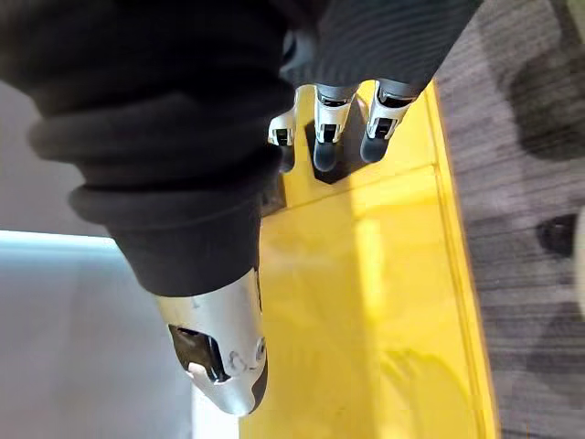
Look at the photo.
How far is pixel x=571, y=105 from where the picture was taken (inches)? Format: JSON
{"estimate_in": 18.7}
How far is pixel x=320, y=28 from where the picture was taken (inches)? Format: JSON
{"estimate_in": 2.2}
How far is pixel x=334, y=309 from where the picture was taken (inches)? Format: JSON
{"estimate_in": 18.0}
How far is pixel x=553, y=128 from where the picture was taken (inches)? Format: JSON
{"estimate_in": 19.2}
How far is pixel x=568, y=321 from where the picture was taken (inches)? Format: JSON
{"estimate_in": 17.6}
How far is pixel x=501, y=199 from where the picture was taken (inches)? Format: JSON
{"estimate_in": 20.6}
